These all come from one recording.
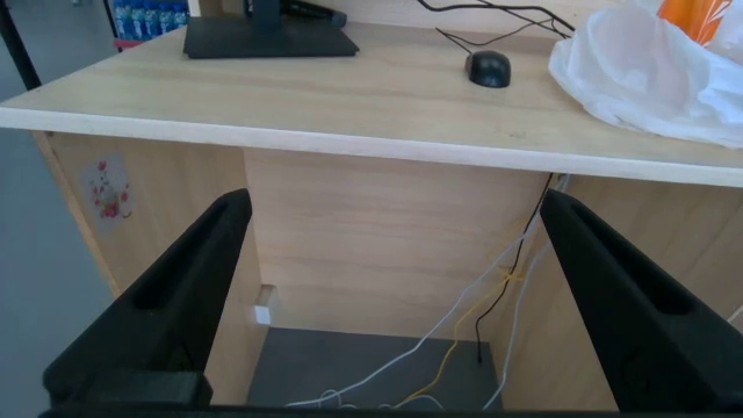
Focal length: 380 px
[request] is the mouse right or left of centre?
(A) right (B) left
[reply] A
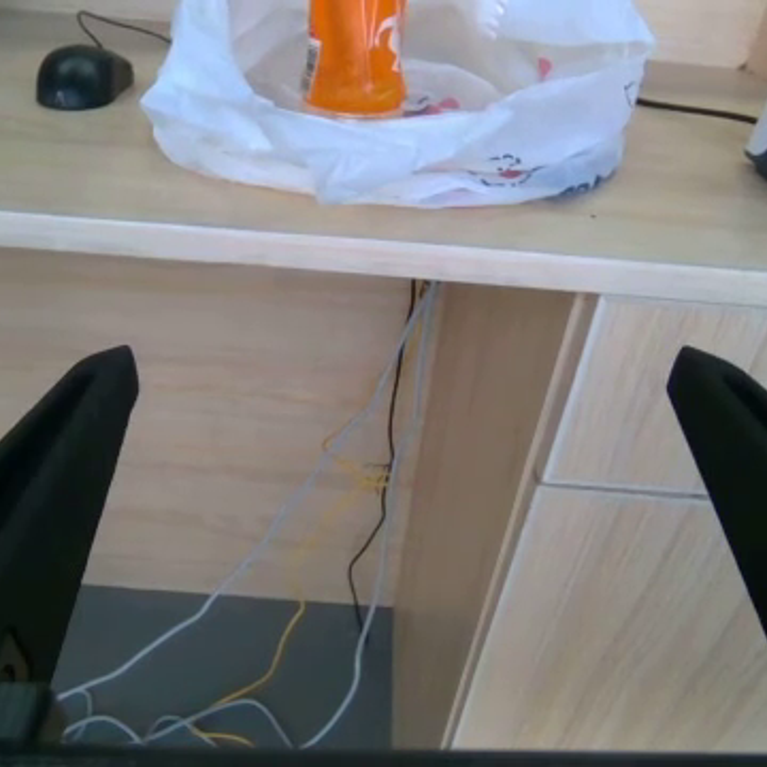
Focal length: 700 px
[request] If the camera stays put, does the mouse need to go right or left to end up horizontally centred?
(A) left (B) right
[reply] B
